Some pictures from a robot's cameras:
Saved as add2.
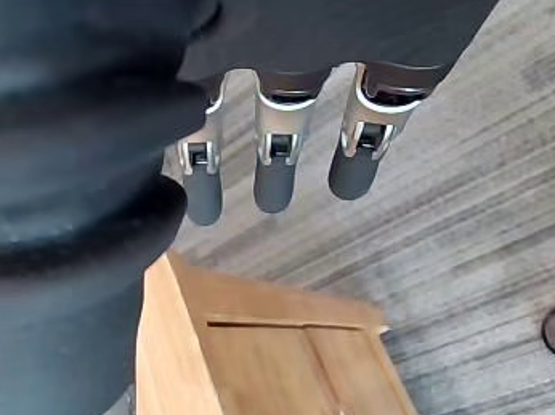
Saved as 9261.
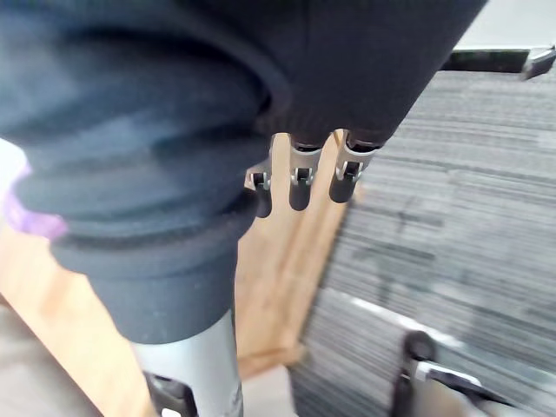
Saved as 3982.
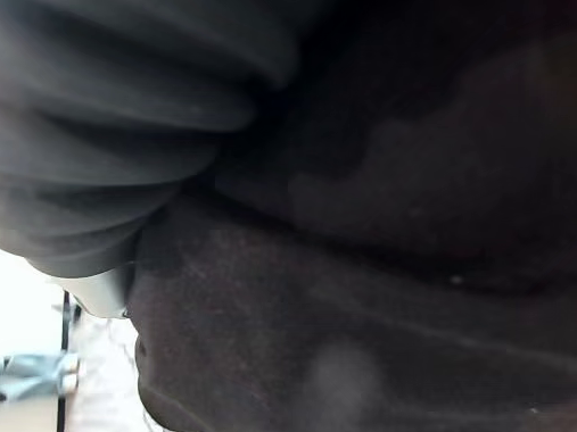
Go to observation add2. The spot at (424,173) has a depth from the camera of 628 mm.
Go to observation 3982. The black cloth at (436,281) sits 55 mm from the camera.
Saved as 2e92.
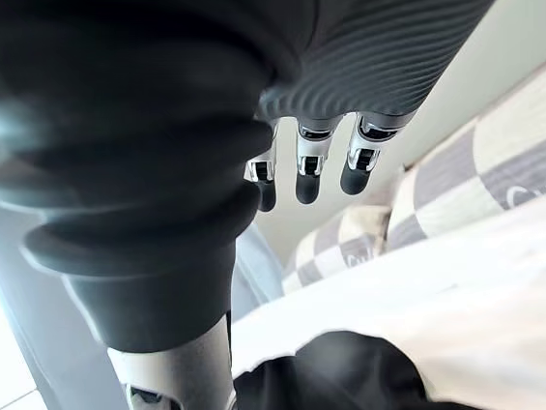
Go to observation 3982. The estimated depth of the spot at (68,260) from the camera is 74 mm.
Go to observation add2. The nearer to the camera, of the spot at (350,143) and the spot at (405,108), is the spot at (405,108).
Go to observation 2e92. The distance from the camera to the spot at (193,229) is 62 mm.
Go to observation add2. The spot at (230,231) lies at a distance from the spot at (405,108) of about 612 mm.
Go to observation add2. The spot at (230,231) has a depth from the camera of 736 mm.
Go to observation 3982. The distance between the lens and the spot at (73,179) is 53 mm.
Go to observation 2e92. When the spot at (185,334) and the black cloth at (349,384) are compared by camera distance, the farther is the black cloth at (349,384).
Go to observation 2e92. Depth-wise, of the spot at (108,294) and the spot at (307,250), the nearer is the spot at (108,294).
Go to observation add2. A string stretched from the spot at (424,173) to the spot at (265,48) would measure 575 mm.
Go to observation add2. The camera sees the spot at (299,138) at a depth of 165 mm.
